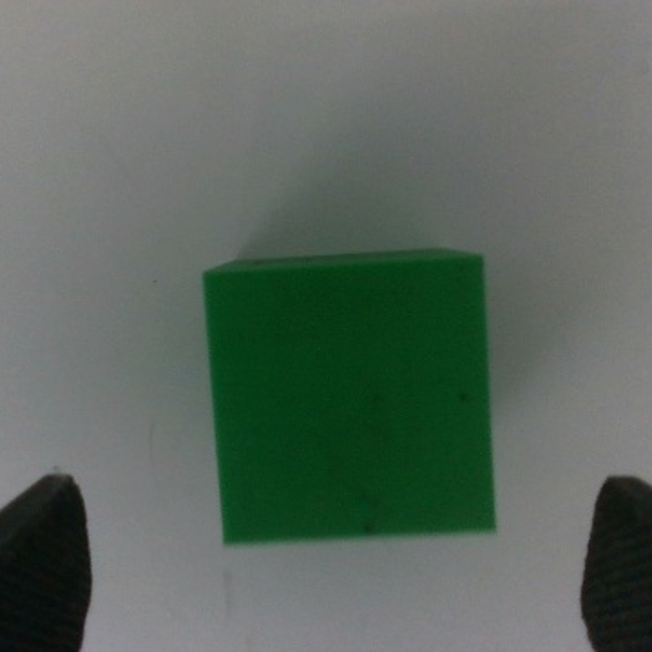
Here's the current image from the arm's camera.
To line the gripper up with the green cube, it should move 4 millimetres right and 7 millimetres up.
The along-axis distance from the fingertips to the green cube works out to 33 millimetres.
